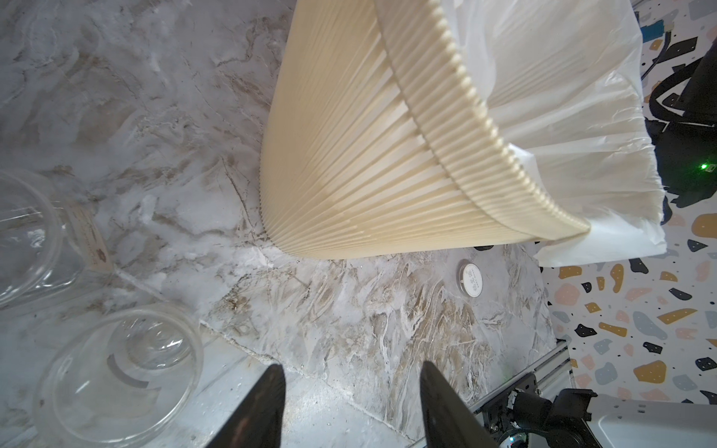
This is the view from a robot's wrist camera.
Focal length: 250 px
How far is the cream ribbed bin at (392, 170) from the end effector fingertips? Use centimeters. Reply in plain English.
7.7 cm from the fingertips.
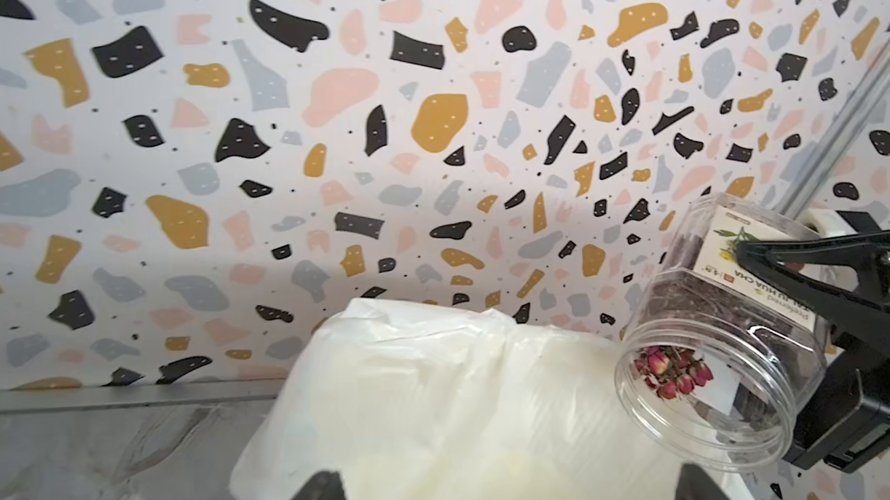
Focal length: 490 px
How far is the jar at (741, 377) from the end effector fingertips? Use centimeters. Reply in plain English.
16.5 cm from the fingertips.
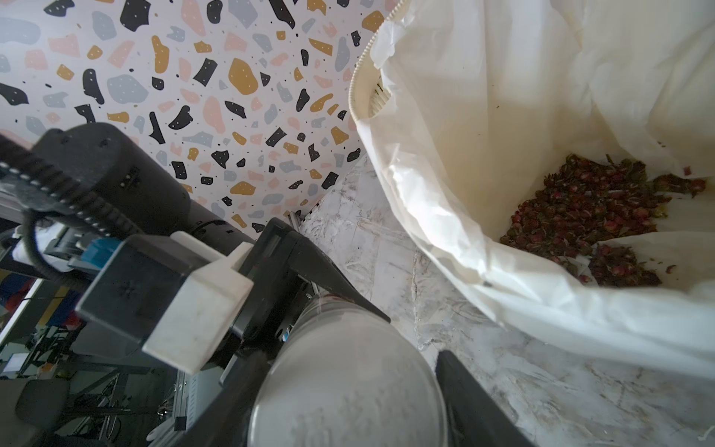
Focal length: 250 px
How far is the white bag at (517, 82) from the end effector fingertips? Use centimeters. Reply in plain English.
28.0 cm from the fingertips.
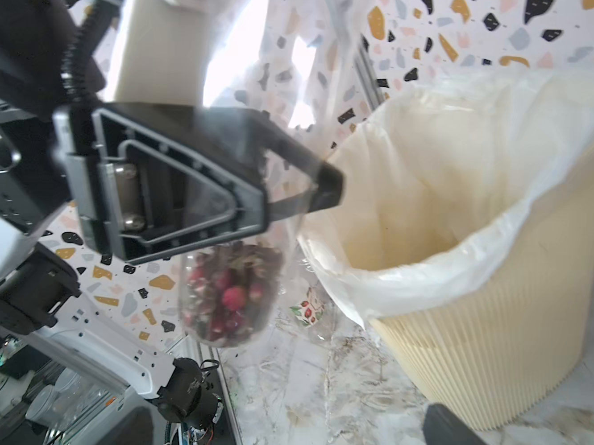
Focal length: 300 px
How far is the white bag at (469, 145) from the end effector fingertips? Use centimeters. Reply in plain English.
37.3 cm from the fingertips.
